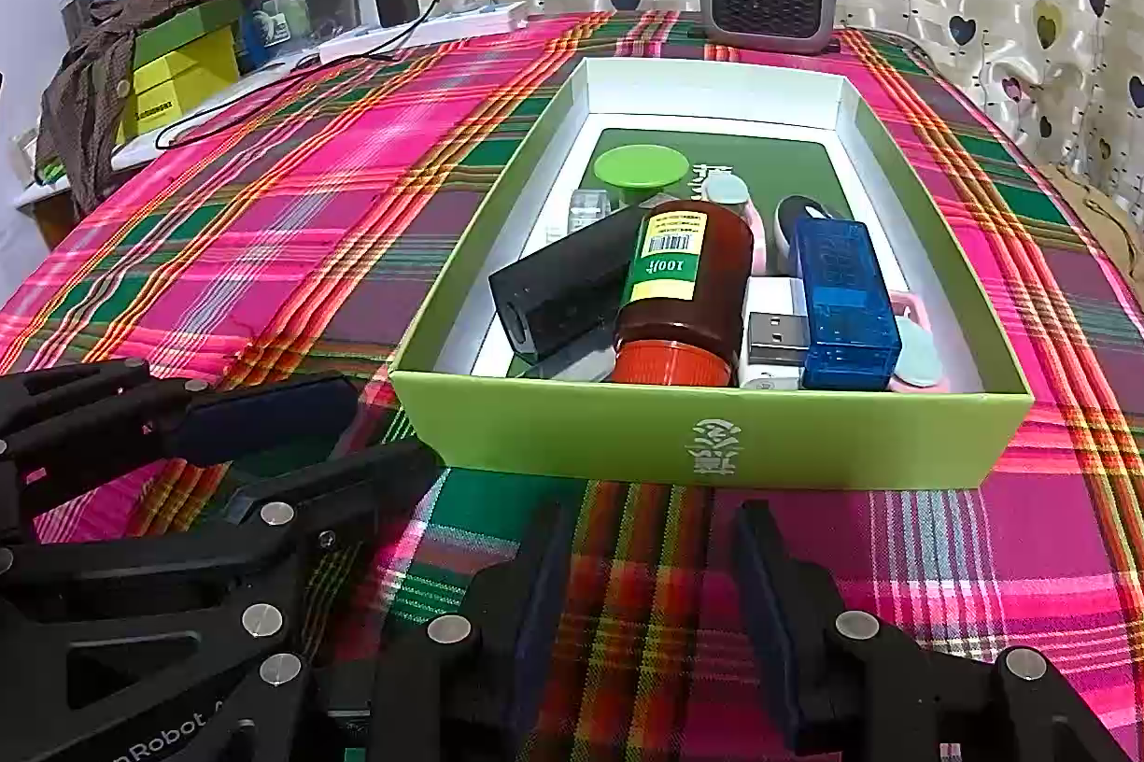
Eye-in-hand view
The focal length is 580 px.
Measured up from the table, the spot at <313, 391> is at 18 mm.
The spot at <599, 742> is 0 mm above the table.
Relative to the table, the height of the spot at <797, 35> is 18 mm.
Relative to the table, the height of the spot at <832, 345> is 33 mm.
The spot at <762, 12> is 36 mm above the table.
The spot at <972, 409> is 32 mm above the table.
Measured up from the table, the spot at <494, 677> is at 36 mm.
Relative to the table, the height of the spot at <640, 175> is 30 mm.
